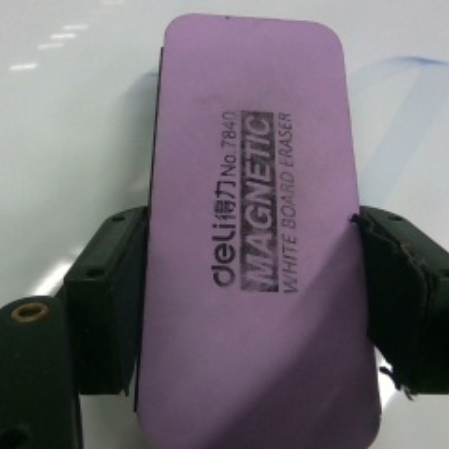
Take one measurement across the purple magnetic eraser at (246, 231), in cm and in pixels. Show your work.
True size ≈ 4.3 cm
Edge pixels: (150, 231), (356, 231)
Size in the image = 356 - 150 = 206 px
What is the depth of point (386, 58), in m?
0.15
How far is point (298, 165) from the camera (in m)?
0.09
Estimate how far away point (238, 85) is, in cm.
9.5
